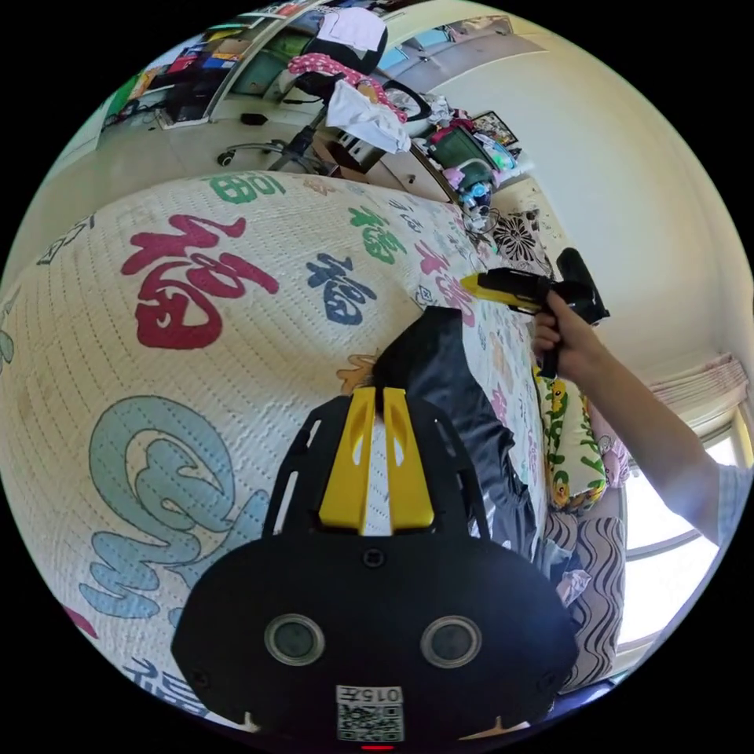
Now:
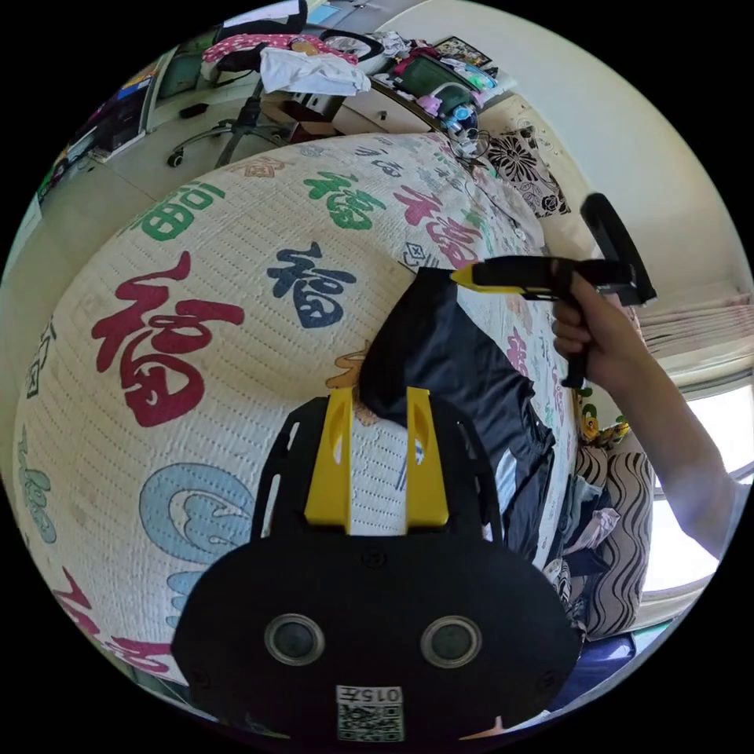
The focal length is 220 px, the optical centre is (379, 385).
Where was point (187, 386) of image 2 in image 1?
[204, 325]
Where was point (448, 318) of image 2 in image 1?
[449, 349]
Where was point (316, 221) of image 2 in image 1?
[352, 242]
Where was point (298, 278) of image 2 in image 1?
[331, 279]
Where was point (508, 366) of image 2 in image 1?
[492, 414]
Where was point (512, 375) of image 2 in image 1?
[494, 422]
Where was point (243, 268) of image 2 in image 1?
[288, 252]
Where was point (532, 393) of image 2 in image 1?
[512, 444]
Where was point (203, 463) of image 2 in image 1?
[189, 407]
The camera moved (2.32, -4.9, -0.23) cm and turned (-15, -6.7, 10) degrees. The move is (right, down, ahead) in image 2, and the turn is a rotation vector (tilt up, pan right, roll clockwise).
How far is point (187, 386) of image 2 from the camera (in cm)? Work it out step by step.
Same point in image 1: (204, 325)
Lens distortion: too large to triangulate
Depth: about 11.4 cm
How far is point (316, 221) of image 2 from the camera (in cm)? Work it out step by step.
Same point in image 1: (352, 242)
Lens distortion: too large to triangulate
Depth: about 18.6 cm
